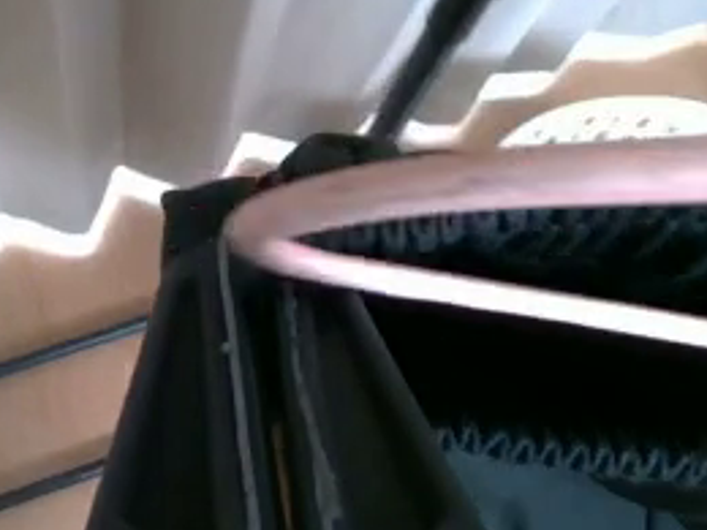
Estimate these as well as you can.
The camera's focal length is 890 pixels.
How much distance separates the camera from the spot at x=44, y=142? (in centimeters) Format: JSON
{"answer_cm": 96.4}
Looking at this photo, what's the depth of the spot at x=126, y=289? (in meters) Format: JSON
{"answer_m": 1.212}
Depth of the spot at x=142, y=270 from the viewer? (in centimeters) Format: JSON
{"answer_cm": 122.7}
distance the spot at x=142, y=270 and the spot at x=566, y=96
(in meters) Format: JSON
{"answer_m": 0.721}
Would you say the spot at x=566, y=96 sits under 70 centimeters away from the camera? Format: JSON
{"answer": false}
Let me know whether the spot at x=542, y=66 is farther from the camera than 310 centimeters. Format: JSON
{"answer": false}
